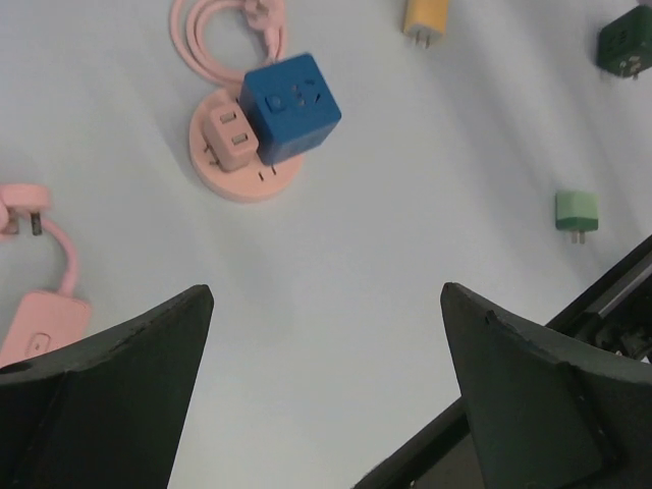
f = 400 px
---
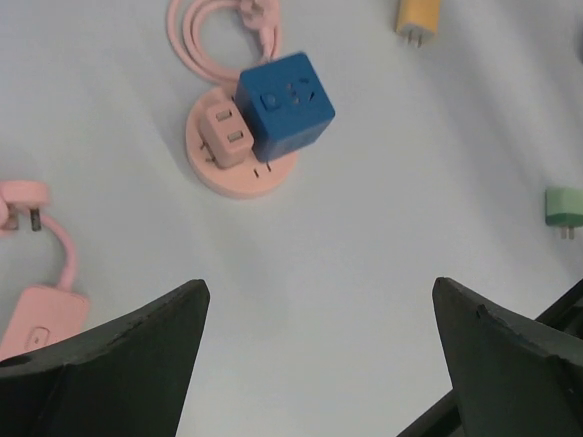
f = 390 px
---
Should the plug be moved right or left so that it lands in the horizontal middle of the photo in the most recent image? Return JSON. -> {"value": "left"}
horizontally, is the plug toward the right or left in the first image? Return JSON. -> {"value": "right"}
